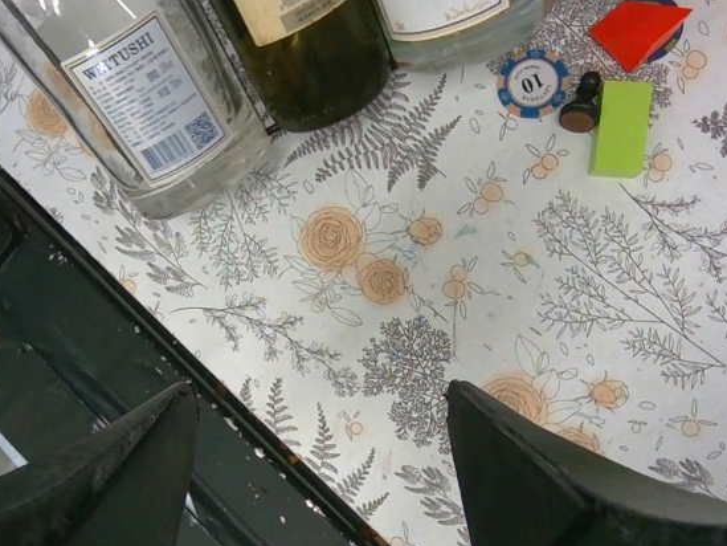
Q: How far forward must the end effector still travel before its fingertips come level with the wine bottle at (309, 41) in cm? Round it.
A: 20 centimeters
Q: aligned with the wine bottle at (309, 41) within 2 centimeters? Answer yes or no.
A: yes
